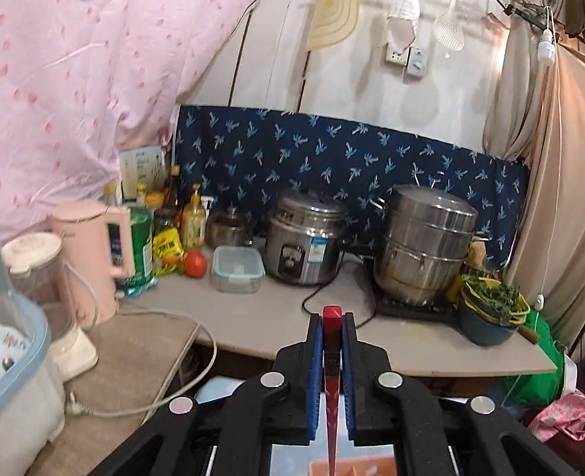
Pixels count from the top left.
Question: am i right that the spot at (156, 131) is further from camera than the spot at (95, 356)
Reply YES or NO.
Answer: YES

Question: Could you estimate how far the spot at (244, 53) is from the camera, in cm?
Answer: 105.4

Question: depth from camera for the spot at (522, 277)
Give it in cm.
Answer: 95.9

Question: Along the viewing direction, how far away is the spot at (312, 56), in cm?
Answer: 103.9

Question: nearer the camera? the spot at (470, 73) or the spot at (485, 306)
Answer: spot at (485, 306)

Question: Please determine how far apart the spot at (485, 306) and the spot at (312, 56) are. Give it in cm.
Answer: 108.6

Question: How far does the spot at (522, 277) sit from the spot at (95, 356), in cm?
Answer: 142.0

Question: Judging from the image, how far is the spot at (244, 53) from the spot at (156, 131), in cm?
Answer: 47.6

